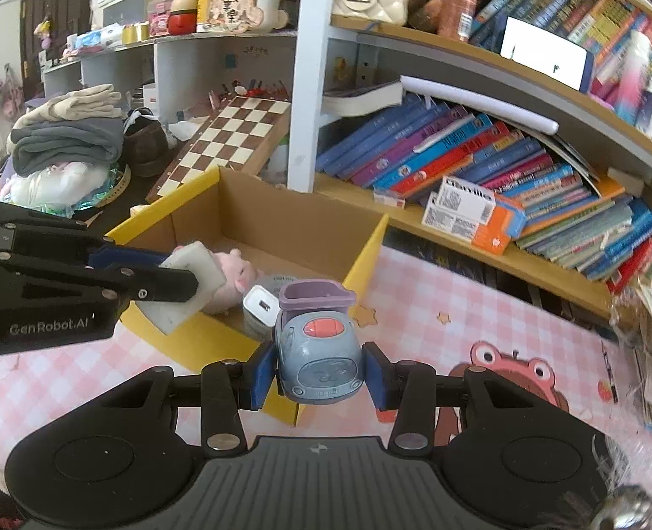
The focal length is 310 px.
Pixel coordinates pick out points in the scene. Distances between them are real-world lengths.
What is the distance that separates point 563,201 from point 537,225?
66 millimetres

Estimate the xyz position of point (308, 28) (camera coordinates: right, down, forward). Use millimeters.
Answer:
(-21, -333, 359)

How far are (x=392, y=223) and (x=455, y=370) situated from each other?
10.29 inches

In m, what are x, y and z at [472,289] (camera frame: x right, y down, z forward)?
(0.230, 0.037, 0.462)

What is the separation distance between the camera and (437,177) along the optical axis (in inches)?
19.05

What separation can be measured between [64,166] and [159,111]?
32.6 centimetres

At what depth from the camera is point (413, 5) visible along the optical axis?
1.144 feet

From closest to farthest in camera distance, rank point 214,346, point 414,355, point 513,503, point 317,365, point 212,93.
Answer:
point 513,503
point 317,365
point 214,346
point 414,355
point 212,93

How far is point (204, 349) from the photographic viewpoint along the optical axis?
25.2 cm

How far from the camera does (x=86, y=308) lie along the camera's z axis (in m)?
0.093

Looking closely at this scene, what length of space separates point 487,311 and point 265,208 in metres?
0.352

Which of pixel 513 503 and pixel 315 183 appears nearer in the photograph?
pixel 513 503

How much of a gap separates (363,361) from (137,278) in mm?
111

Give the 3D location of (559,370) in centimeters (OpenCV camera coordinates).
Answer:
(33.9, 14.9, 35.2)

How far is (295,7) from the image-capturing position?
425mm

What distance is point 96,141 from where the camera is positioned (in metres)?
0.400

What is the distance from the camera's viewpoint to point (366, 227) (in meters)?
0.373

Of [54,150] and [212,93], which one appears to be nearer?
[54,150]

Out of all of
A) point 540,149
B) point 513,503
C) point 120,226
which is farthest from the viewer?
point 540,149

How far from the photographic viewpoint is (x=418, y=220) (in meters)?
0.513

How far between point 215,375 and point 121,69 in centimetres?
113.9

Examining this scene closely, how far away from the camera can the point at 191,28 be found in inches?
18.42

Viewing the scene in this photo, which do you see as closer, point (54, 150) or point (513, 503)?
point (513, 503)
